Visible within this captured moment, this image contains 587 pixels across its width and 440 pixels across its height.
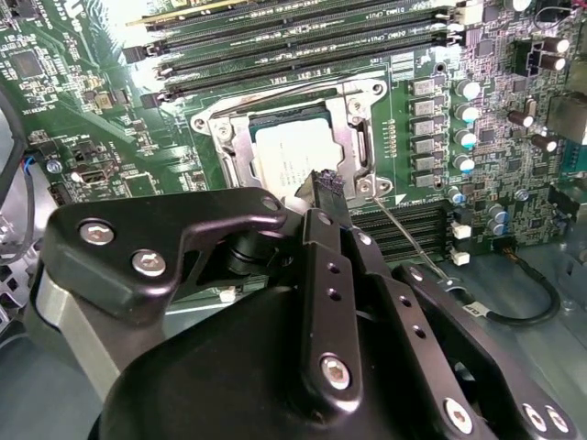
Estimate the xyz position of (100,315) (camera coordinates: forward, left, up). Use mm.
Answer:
(69, 37, -19)

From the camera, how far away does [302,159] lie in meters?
0.194

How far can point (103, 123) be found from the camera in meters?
0.191

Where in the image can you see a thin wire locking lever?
[415, 243]

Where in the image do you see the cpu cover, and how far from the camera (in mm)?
(355,148), 193 mm

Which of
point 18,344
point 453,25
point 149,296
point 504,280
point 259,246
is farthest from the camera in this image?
point 18,344

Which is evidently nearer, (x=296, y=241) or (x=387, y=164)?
(x=296, y=241)

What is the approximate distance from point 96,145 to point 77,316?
0.156 metres

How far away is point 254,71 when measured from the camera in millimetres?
177

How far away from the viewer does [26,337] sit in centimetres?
25.6

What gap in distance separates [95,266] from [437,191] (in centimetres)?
19.4

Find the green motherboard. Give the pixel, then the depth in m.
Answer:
[93, 110], 0.187 m

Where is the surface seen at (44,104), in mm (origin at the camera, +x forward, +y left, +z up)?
(185, 128, 59)

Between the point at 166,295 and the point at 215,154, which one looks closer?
the point at 166,295

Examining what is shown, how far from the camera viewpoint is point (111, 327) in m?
0.068

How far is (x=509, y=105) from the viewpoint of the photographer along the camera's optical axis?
190mm

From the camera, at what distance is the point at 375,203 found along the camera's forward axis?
0.217m

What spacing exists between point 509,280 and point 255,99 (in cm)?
18.2

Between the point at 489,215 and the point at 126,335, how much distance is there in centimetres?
22.0

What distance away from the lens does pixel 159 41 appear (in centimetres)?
16.7
